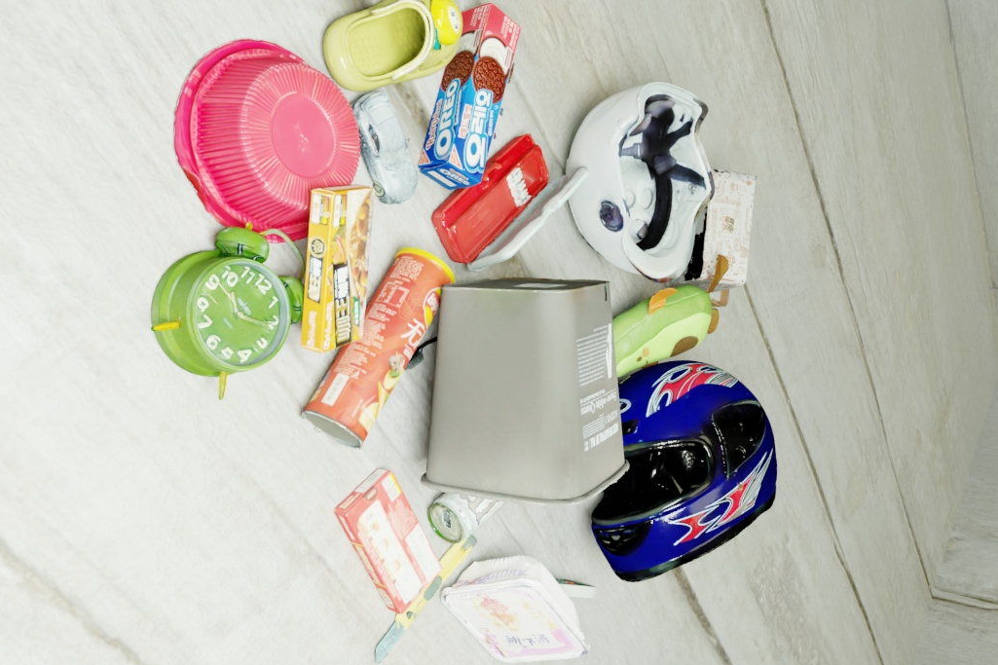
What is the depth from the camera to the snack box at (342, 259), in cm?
85.3
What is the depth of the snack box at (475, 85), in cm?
103.2
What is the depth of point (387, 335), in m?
0.902
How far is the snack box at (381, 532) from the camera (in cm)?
99.4
